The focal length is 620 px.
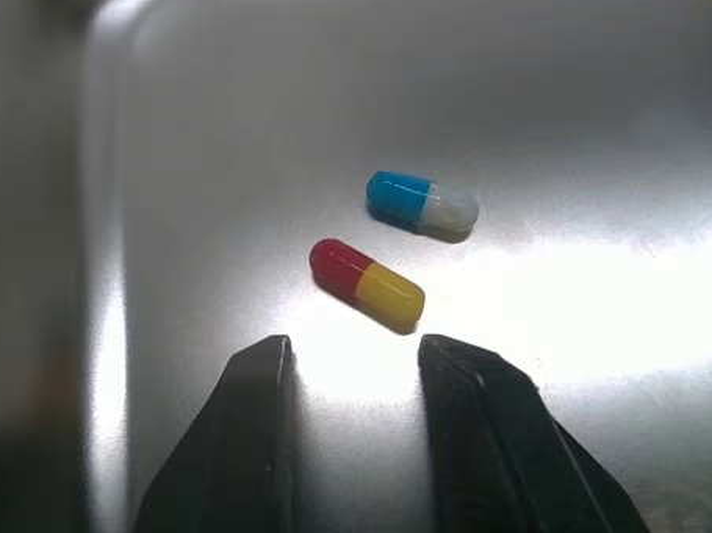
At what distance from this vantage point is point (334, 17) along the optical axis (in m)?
0.136

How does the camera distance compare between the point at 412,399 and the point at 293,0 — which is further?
the point at 293,0

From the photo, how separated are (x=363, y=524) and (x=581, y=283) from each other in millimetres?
56

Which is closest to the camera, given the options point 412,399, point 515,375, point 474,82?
point 515,375

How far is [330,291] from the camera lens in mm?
111

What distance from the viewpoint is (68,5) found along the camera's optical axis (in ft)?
0.414

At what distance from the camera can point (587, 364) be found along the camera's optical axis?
0.105 m

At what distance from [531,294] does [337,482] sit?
4.7cm

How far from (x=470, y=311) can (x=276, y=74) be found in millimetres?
65

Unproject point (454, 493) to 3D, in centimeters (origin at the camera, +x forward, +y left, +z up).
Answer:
(8.3, -1.3, -3.1)

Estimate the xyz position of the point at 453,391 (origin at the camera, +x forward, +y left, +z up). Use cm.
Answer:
(8.3, -1.3, -1.7)

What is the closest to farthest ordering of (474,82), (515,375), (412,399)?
1. (515,375)
2. (412,399)
3. (474,82)

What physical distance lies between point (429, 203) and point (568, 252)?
1.05 inches

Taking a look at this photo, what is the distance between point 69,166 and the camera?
0.117 m

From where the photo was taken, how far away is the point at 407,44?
13.3 cm

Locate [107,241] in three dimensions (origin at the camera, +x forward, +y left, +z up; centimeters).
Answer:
(11.5, 4.8, 0.5)

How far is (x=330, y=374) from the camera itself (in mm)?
105

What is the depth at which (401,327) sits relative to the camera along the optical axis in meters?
0.108

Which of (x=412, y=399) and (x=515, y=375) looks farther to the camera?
(x=412, y=399)

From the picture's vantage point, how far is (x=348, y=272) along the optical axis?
0.106 meters

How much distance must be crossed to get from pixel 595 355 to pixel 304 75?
79 mm

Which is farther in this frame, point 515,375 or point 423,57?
point 423,57

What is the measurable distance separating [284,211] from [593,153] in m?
0.060
